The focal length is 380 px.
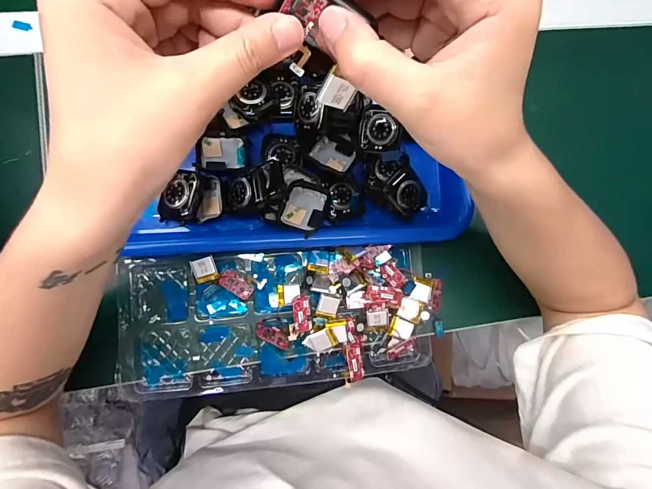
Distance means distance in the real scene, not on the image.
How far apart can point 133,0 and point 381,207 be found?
24.1 centimetres

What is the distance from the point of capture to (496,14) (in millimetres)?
142

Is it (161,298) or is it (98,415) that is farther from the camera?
(98,415)

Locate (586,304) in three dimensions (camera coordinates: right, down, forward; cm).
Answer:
(19.2, 4.4, 28.2)

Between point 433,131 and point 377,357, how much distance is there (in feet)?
0.757

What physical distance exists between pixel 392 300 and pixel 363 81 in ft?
0.693

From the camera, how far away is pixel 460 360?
0.817 metres

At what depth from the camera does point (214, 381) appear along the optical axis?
0.326 m

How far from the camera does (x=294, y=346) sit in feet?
1.110

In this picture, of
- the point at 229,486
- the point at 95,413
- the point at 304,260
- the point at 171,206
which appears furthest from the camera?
the point at 95,413

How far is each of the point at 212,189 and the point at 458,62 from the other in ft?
0.750

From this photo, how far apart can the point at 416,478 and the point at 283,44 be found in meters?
0.286

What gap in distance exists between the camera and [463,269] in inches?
14.23

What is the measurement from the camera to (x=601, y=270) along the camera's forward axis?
269 mm

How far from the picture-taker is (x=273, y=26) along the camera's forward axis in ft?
0.499

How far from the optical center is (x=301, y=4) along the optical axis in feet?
0.497

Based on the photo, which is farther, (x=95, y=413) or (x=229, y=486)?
(x=95, y=413)

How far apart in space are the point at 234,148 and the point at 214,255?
0.094 m

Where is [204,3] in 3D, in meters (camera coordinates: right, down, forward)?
(-0.052, -0.103, 0.163)

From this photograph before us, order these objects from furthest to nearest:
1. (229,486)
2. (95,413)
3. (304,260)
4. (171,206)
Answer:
(95,413)
(304,260)
(171,206)
(229,486)

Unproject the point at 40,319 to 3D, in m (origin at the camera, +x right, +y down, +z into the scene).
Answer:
(-0.153, 0.040, 0.205)

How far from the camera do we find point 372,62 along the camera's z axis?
0.483ft

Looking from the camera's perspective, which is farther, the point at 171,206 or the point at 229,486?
the point at 171,206
